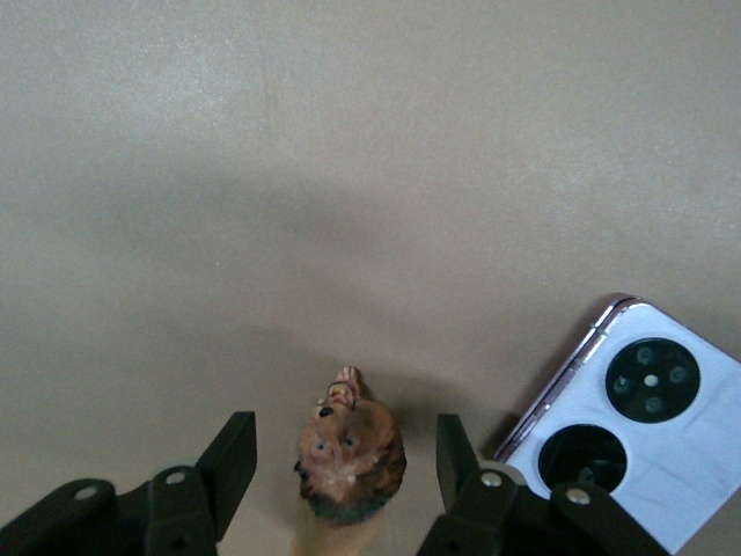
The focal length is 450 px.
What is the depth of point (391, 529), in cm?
19.8
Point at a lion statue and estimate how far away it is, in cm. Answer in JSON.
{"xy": [349, 461], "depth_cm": 11.7}
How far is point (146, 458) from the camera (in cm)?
20.8
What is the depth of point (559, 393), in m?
0.164
